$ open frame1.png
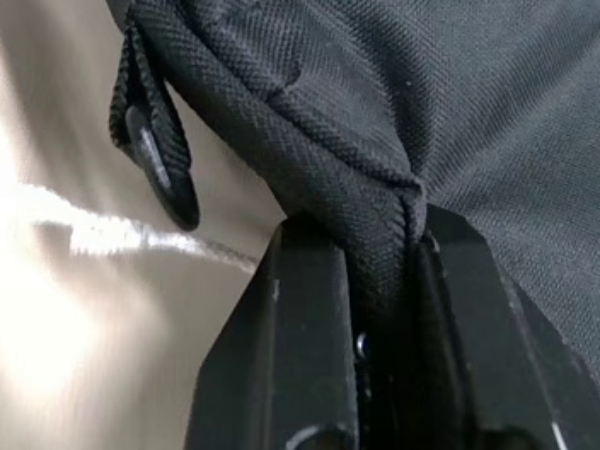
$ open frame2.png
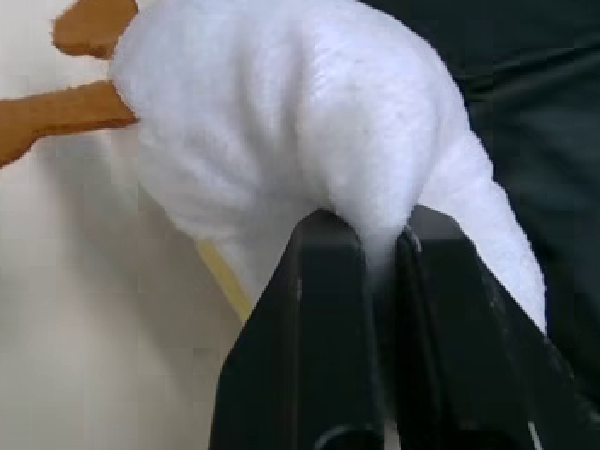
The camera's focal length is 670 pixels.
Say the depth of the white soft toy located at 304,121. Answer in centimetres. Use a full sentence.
From the viewpoint of this photo, the white soft toy located at 304,121 is 9.0 cm away.
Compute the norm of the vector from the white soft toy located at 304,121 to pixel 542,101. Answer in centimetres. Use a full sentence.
As the crow flies, the white soft toy located at 304,121 to pixel 542,101 is 9.5 cm.
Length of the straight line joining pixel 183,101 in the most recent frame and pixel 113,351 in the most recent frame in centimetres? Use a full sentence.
A string stretched from pixel 183,101 in the most recent frame to pixel 113,351 in the most recent frame would measure 7.0 cm.
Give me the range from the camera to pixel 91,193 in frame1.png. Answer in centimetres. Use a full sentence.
The photo places pixel 91,193 in frame1.png at a depth of 10.7 cm.
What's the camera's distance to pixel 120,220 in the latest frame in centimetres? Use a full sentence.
Looking through the camera, pixel 120,220 in the latest frame is about 17.0 cm away.
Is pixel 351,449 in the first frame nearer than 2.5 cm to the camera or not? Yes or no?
No.
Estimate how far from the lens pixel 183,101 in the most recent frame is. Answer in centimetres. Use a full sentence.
Pixel 183,101 in the most recent frame has a depth from the camera of 10.3 cm.
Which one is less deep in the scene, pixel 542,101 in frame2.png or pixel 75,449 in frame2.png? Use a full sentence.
Between pixel 75,449 in frame2.png and pixel 542,101 in frame2.png, the nearer to the camera turns out to be pixel 75,449 in frame2.png.
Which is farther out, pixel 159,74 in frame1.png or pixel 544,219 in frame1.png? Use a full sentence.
Checking pixel 159,74 in frame1.png against pixel 544,219 in frame1.png, the farther from the camera turns out to be pixel 544,219 in frame1.png.
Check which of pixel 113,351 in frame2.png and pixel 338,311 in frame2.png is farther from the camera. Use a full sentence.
Between pixel 113,351 in frame2.png and pixel 338,311 in frame2.png, the greater distance from the camera belongs to pixel 113,351 in frame2.png.
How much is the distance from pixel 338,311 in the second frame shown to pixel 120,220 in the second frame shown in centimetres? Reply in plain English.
Straight-line distance, pixel 338,311 in the second frame shown to pixel 120,220 in the second frame shown: 11.3 cm.
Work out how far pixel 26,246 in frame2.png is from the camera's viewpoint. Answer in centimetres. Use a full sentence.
By my estimate, pixel 26,246 in frame2.png is 16.2 cm from the camera.
